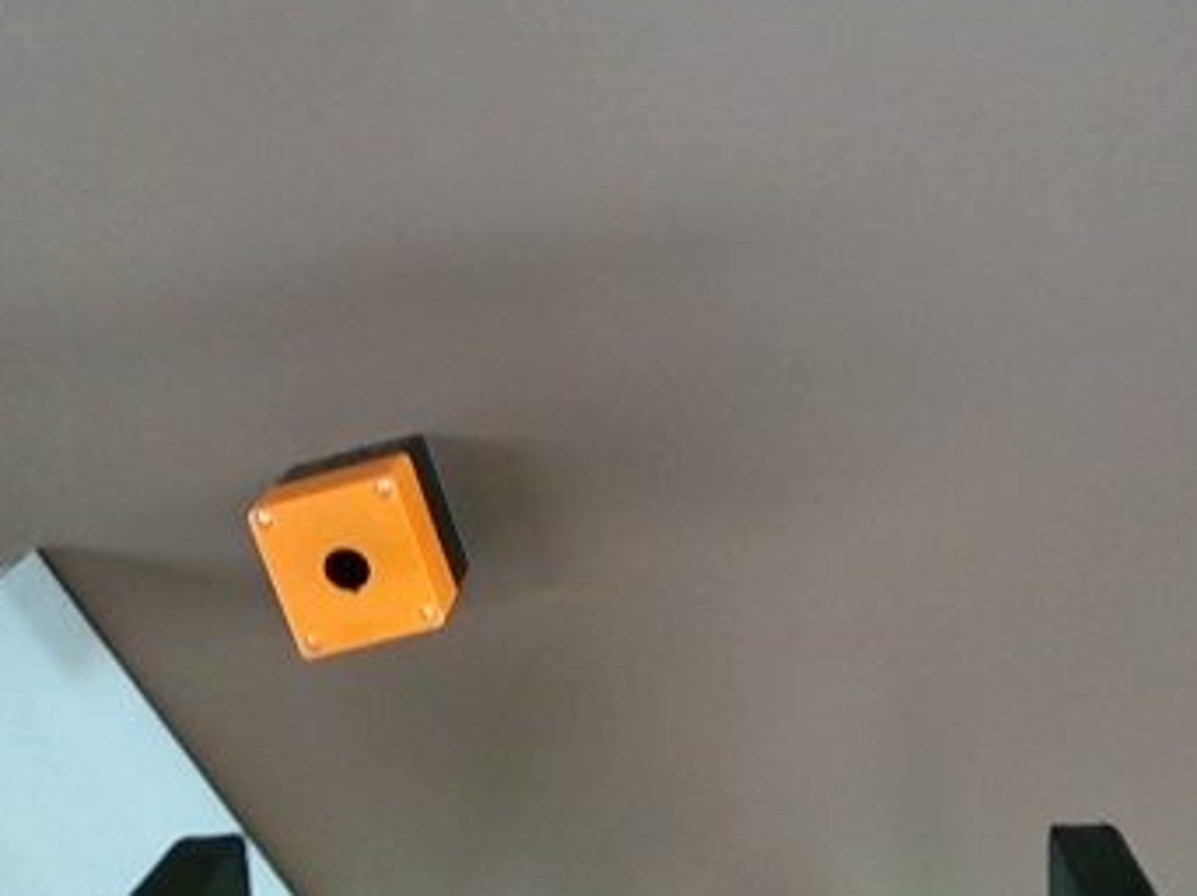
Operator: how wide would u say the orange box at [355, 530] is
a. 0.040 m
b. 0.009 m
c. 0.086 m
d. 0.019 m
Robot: c.
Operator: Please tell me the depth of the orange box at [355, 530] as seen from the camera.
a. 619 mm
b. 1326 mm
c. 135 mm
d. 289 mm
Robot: a.
